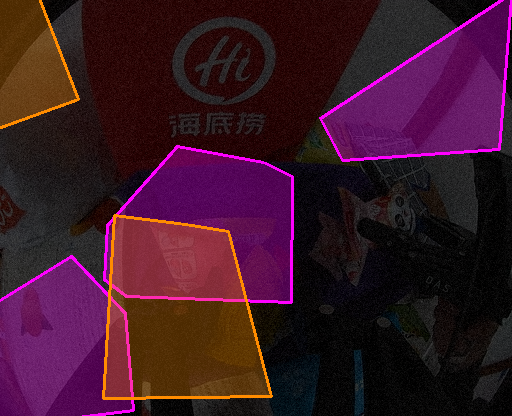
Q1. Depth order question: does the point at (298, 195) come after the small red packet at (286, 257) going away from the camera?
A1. yes

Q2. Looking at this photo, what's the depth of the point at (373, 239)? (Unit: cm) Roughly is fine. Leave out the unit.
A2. 15

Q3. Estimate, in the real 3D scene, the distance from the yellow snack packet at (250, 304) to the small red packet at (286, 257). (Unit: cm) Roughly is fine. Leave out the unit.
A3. 11

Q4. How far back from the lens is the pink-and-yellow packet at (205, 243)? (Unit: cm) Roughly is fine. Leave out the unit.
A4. 14

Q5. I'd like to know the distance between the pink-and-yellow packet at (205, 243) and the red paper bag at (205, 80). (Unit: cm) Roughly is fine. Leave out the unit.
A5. 13

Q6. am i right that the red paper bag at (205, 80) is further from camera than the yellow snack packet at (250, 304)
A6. yes

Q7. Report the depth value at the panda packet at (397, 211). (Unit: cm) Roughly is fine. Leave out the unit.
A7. 14

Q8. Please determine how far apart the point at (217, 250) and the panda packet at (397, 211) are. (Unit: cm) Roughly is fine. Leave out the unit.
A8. 16

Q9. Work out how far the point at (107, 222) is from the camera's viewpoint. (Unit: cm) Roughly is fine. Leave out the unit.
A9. 19

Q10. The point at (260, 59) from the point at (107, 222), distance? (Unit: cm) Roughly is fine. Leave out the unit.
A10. 23

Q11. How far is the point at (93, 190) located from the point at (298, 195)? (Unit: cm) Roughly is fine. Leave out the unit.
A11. 26

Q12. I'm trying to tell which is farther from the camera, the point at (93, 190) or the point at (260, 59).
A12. point at (93, 190)

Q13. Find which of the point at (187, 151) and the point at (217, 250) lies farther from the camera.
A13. point at (187, 151)

